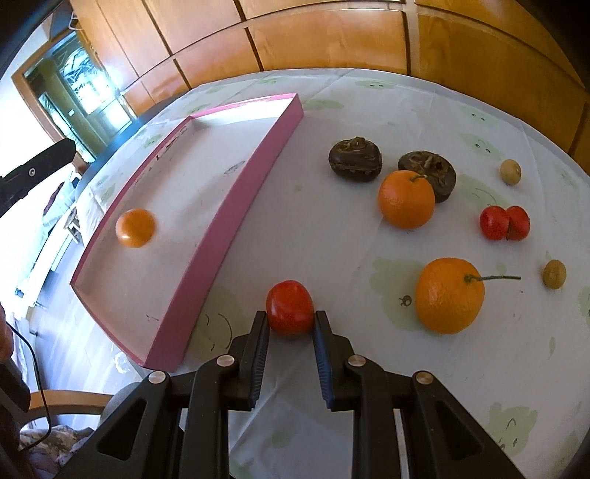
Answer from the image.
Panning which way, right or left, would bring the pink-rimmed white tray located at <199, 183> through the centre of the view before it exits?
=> Left
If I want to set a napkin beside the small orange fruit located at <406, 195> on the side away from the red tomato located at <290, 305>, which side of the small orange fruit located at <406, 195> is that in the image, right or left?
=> Right
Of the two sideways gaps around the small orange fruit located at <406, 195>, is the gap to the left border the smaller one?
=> No
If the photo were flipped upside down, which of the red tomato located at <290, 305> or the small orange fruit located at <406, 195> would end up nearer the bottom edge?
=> The small orange fruit
